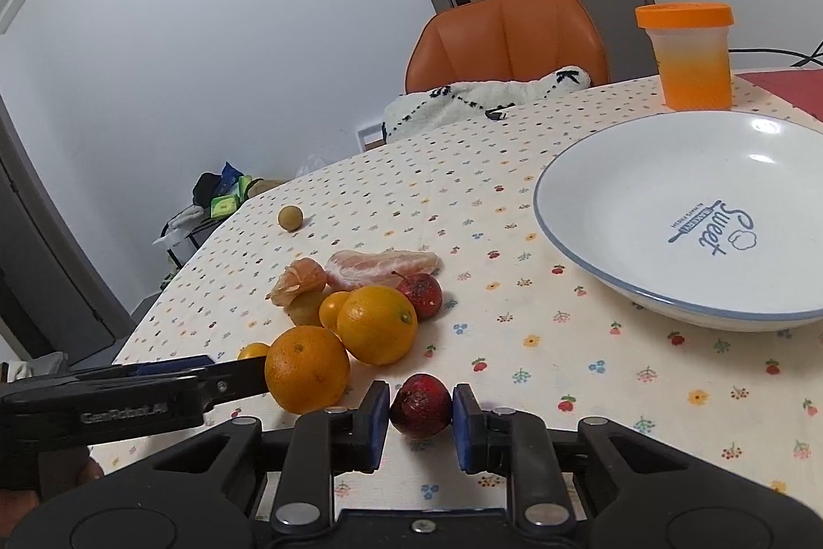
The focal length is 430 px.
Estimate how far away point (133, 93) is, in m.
1.605
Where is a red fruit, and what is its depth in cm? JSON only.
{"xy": [422, 405], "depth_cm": 12.9}
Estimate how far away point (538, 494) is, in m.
0.064
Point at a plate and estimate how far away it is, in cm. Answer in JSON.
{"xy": [729, 221], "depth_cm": 19.0}
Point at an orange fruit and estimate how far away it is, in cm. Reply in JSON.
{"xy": [305, 372], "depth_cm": 18.7}
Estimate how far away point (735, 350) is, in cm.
13.9
